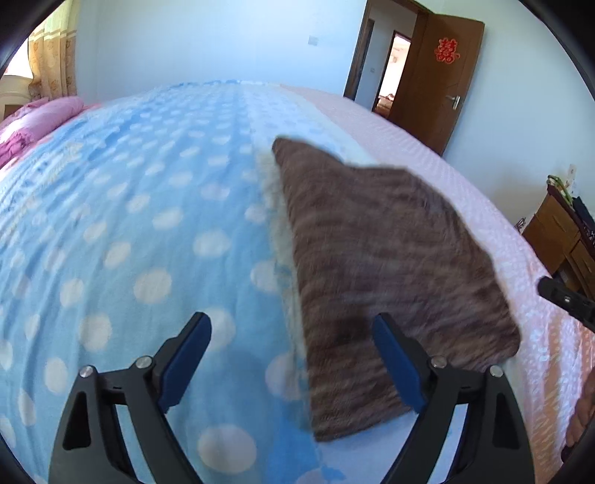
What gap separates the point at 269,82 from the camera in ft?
5.336

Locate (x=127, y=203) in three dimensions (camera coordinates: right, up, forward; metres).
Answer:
(-0.181, 0.057, 0.200)

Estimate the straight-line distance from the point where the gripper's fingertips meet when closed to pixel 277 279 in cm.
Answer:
3.6

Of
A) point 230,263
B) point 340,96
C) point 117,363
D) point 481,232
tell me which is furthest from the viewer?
point 340,96

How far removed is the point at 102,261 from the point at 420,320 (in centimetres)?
25.7

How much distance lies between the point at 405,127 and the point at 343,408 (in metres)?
2.838

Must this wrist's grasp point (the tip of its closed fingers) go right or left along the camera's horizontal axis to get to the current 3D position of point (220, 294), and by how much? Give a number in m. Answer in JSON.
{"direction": "left", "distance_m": 0.047}

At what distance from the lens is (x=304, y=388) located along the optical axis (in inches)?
4.43

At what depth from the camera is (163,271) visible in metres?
0.152

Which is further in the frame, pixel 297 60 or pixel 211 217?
pixel 297 60

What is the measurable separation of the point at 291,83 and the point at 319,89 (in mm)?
283

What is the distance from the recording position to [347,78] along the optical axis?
5.581 ft

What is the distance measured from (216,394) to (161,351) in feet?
0.166

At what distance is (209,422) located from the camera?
0.295 ft

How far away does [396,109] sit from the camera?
2133 mm

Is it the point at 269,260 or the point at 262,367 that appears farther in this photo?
the point at 269,260

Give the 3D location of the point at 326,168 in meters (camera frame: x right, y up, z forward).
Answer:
(0.031, 0.074, 0.185)

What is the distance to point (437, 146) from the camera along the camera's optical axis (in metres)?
1.767

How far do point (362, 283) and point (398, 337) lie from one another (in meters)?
0.053

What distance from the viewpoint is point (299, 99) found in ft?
2.230

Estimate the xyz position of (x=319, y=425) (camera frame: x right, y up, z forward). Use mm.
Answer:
(14, -85, 90)

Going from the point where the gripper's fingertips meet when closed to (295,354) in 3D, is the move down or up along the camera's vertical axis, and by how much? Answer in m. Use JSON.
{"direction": "down", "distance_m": 0.025}

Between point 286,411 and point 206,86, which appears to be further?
point 206,86

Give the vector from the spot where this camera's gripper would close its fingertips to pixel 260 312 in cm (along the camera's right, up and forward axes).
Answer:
(-1.9, -0.2, 1.1)

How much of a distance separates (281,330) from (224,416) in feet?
0.208

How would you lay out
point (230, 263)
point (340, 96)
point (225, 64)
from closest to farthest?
point (230, 263), point (340, 96), point (225, 64)

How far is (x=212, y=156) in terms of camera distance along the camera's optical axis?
0.275 m
